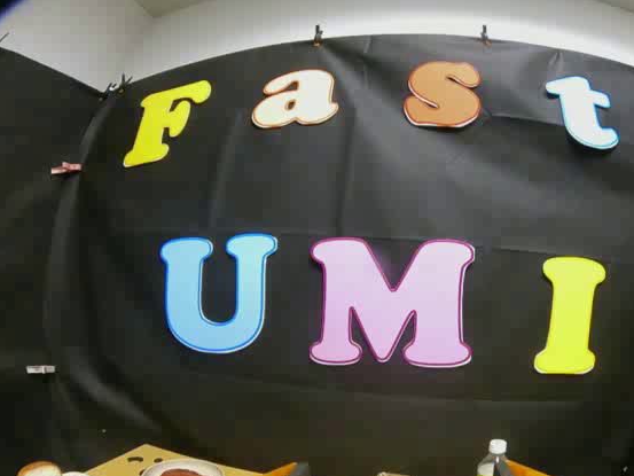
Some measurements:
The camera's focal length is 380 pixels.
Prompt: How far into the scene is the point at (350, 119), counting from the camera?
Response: It's 35.7 inches away.

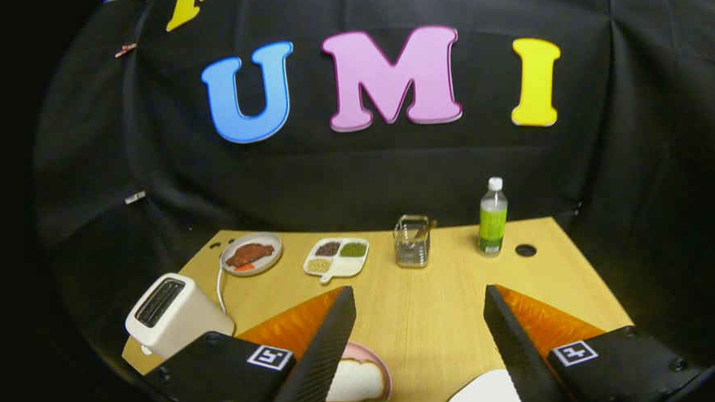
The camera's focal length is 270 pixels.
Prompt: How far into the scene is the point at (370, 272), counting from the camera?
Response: It's 23.4 inches away.

